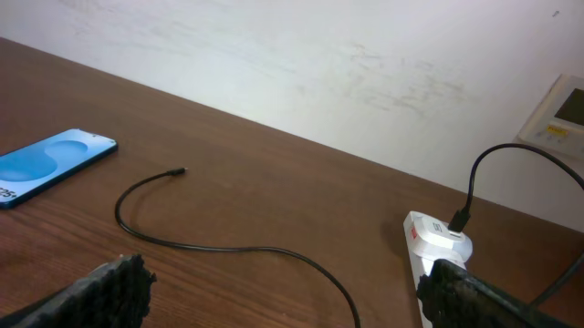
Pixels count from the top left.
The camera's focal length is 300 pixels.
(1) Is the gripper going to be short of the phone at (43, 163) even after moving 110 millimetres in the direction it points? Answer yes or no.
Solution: yes
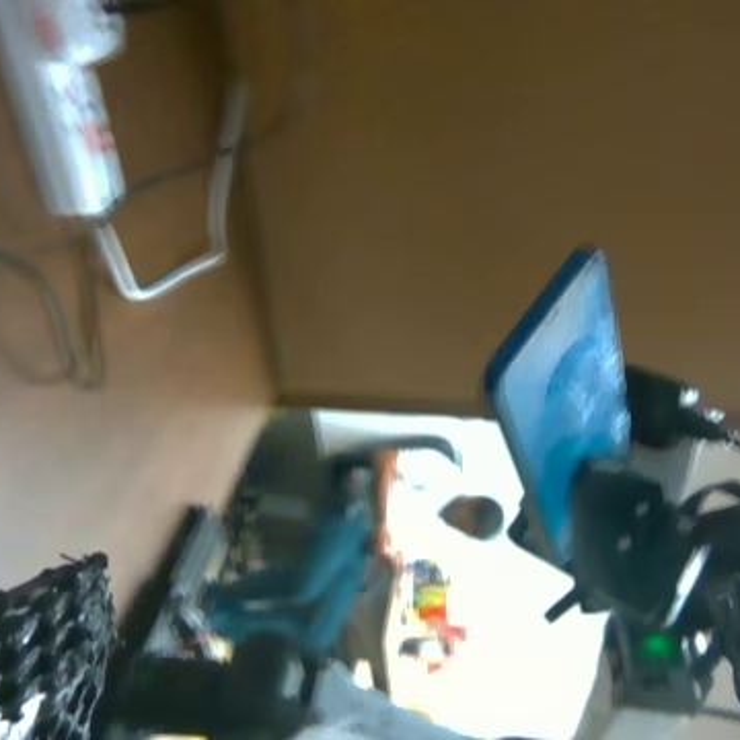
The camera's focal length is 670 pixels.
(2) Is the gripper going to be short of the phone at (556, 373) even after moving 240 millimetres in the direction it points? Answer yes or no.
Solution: no
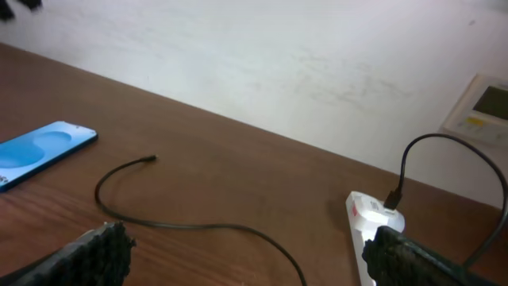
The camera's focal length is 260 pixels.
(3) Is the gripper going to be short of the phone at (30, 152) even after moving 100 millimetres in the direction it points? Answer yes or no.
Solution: yes
